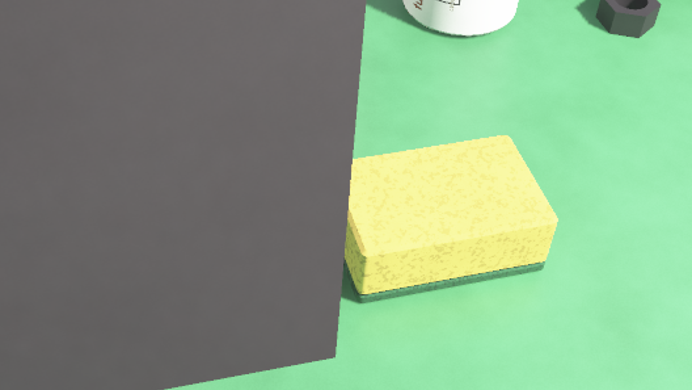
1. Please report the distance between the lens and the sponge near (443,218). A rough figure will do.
0.49 metres
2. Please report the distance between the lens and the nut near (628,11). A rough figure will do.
0.65 metres
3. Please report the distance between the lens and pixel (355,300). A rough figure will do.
0.50 metres
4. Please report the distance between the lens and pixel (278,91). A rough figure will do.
0.25 metres
